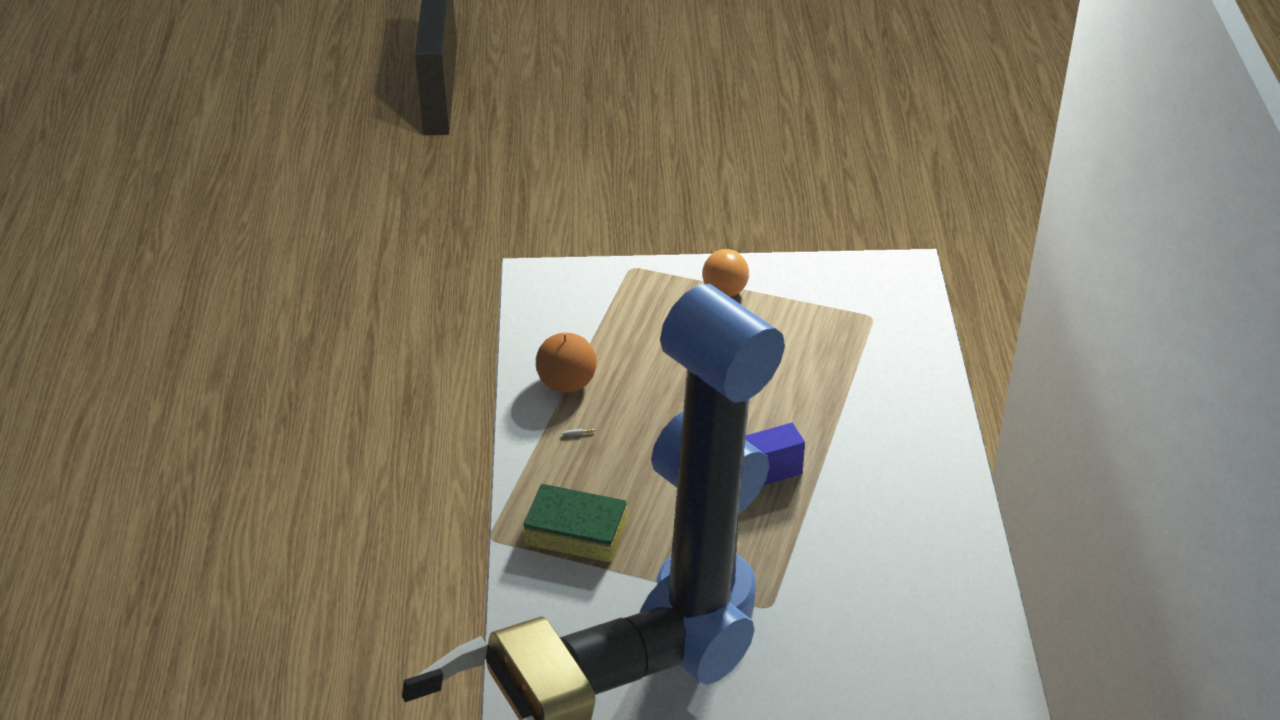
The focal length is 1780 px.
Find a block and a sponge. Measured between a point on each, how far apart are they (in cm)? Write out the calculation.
Block: at (780, 451), depth: about 187.2 cm
Sponge: at (575, 522), depth: about 181.4 cm
Offset across the image: about 22.5 cm
Depth offset = 187.2 - 181.4 = 5.8 cm
Total distance = sqrt(offset across the image^2 + depth offset^2) = sqrt(22.5^2 + 5.8^2) = 23.2 cm
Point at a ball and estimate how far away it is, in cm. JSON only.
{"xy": [726, 271], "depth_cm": 208.8}
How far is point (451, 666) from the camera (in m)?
1.569
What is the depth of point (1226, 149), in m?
1.524
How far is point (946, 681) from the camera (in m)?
1.705
